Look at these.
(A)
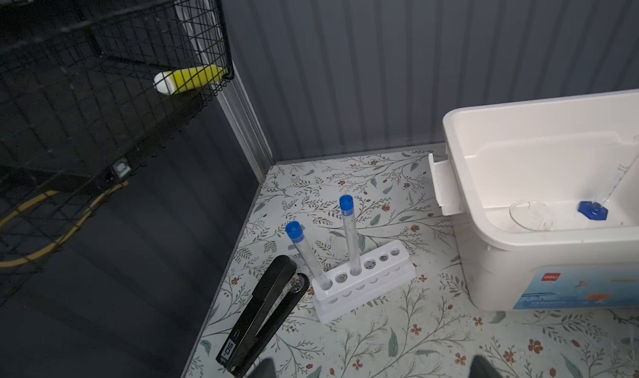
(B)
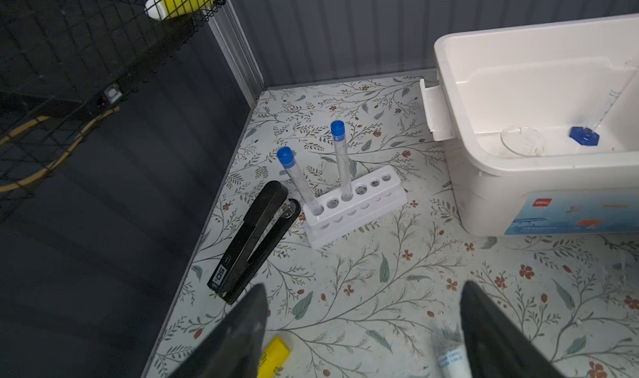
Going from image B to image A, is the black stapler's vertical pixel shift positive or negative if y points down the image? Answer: positive
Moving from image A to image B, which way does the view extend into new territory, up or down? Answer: down
